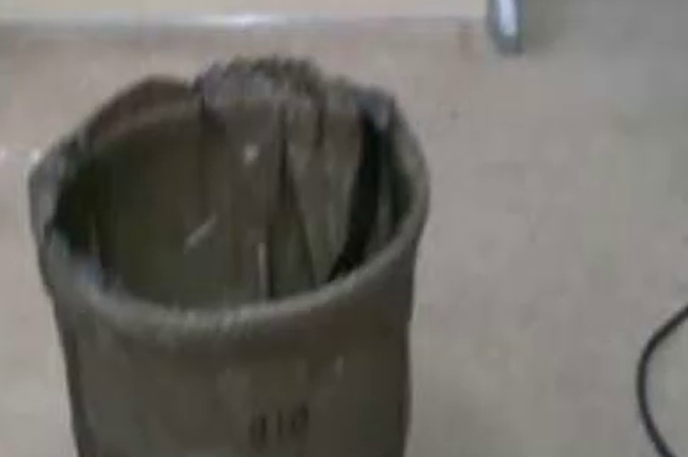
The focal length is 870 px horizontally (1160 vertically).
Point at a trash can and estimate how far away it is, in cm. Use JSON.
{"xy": [229, 222], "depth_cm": 67.6}
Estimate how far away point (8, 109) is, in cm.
131.5
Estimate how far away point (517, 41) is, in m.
1.380
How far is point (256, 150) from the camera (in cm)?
66.4
